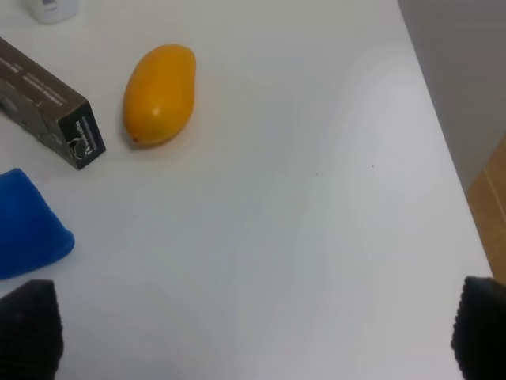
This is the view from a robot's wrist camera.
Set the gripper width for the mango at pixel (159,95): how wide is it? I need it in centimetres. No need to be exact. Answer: 7
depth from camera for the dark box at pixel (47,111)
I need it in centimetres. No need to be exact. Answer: 41
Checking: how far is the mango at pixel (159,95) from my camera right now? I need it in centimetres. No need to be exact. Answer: 44
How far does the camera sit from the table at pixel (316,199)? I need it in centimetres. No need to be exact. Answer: 44
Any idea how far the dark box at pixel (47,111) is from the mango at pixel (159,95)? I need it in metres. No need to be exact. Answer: 0.10
